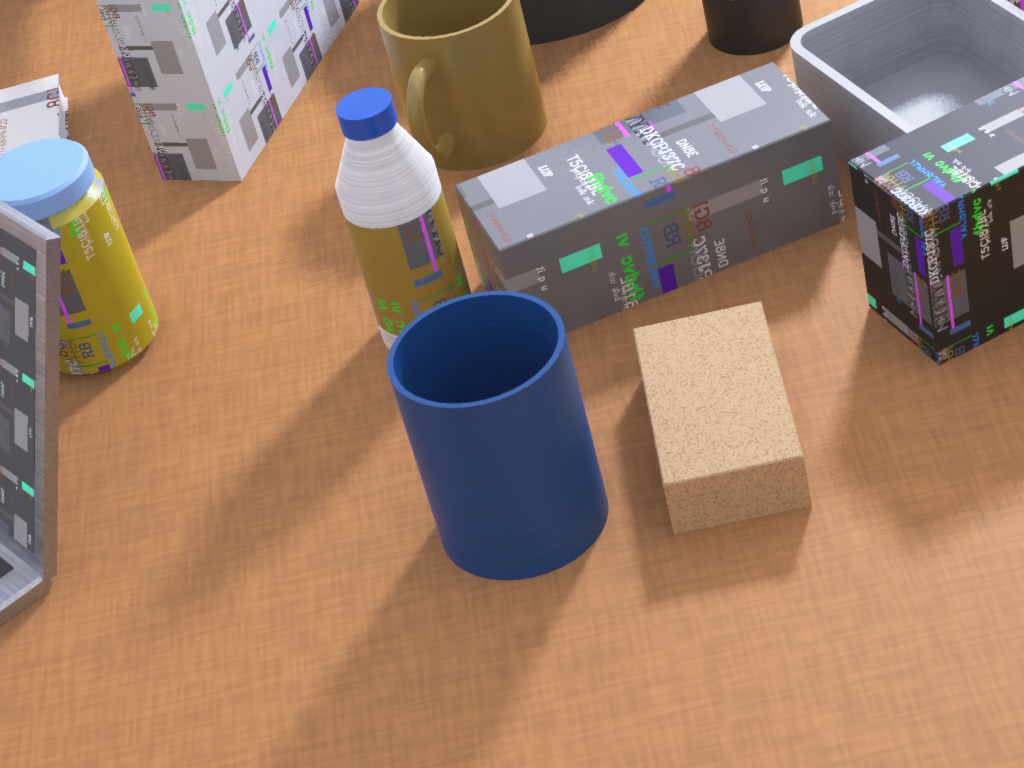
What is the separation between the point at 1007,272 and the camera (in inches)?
44.97

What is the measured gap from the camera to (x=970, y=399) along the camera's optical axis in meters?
1.132

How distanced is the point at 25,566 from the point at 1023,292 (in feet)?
1.730

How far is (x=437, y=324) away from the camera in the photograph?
1098 millimetres

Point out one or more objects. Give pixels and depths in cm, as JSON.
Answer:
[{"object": "bottle", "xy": [395, 214], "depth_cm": 119.1}, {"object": "box", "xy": [720, 418], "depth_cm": 110.9}]

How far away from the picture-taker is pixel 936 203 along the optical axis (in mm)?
1102

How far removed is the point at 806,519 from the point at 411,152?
286 mm

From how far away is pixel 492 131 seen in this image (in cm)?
136.9

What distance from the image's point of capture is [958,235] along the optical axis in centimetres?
111.4

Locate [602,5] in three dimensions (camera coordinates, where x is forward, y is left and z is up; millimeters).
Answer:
(1473, -58, 245)

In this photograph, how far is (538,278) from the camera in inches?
47.79

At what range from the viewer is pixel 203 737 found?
3.492 ft

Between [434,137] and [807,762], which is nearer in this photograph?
[807,762]

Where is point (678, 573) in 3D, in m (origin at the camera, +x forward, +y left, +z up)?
(1.081, -0.079, -0.090)

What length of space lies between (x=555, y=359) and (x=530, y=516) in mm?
81

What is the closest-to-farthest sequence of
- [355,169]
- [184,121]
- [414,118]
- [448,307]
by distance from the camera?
[448,307] → [355,169] → [414,118] → [184,121]

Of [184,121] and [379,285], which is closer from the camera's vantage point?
[379,285]

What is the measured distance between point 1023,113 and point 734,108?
6.80 inches
